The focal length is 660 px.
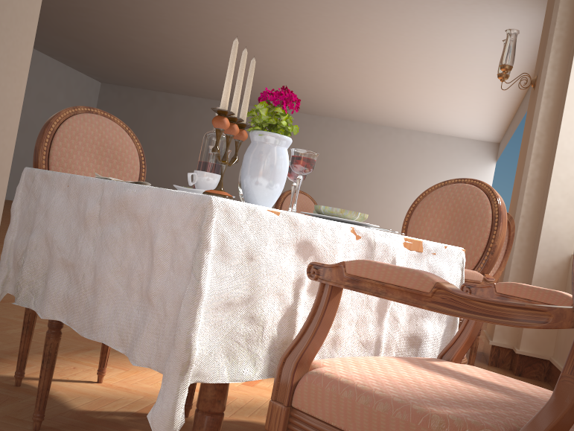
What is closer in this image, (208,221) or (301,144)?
(208,221)

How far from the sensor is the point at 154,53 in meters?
15.4

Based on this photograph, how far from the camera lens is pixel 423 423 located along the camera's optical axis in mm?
913

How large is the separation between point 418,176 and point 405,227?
16633 millimetres

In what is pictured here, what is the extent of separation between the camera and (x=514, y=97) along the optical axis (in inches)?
512

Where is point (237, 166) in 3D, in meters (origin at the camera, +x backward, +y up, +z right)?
(-19.84, 1.46, -1.48)

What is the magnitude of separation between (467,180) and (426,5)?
7.49m

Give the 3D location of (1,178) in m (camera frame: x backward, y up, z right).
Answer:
(-5.47, 0.30, -2.31)

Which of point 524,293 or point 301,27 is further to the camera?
point 301,27

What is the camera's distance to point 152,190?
3.92 feet

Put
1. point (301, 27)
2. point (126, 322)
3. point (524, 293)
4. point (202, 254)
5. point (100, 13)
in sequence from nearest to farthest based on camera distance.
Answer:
point (202, 254) < point (126, 322) < point (524, 293) < point (301, 27) < point (100, 13)

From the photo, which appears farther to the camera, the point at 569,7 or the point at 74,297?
the point at 569,7

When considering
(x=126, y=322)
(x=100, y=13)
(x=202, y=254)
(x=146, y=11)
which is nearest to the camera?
(x=202, y=254)

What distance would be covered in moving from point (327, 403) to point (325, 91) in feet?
49.8

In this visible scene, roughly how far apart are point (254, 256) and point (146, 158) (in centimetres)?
1994

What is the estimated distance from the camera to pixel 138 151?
2371mm

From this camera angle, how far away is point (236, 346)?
1.13 metres

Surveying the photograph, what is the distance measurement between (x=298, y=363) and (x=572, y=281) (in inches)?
17.9

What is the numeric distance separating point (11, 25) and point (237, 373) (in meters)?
4.96

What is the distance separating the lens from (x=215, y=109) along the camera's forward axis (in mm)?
1300

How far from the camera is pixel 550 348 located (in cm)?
396

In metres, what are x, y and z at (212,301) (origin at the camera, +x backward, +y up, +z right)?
(-1.08, -0.14, -0.12)

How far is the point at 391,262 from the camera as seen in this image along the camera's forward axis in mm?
1387
